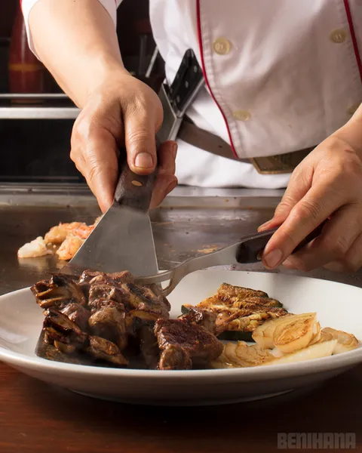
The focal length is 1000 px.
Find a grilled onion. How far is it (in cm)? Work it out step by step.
Position in the image: (307, 353)
Opposite edges: (262, 364), (335, 344)
Apparent size = √((335 - 262)² + (364 - 344)²) = 76 px
Physical size ≈ 5.4 cm
Depth = focal length × physical size / apparent size = 1000 × 5.4 / 76 = 71.1 cm
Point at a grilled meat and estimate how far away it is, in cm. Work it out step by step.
Position in the image: (186, 341)
Opposite edges: (154, 333), (221, 352)
Apparent size = √((221 - 154)² + (352 - 333)²) = 70 px
Physical size ≈ 4.8 cm
Depth = focal length × physical size / apparent size = 1000 × 4.8 / 70 = 68.6 cm
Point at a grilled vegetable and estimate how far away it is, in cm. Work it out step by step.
Position in the image: (239, 311)
Opposite edges: (181, 311), (286, 311)
Apparent size = 286 - 181 = 105 px
Physical size ≈ 8.6 cm
Depth = focal length × physical size / apparent size = 1000 × 8.6 / 105 = 81.9 cm
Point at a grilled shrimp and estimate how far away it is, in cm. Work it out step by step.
Position in the image: (69, 247)
Opposite edges: (59, 258), (78, 236)
Apparent size = √((78 - 59)² + (258 - 236)²) = 29 px
Physical size ≈ 3.0 cm
Depth = focal length × physical size / apparent size = 1000 × 3.0 / 29 = 103.4 cm
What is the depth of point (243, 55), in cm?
127.1
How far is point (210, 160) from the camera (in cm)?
141.2
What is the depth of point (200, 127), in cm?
140.7
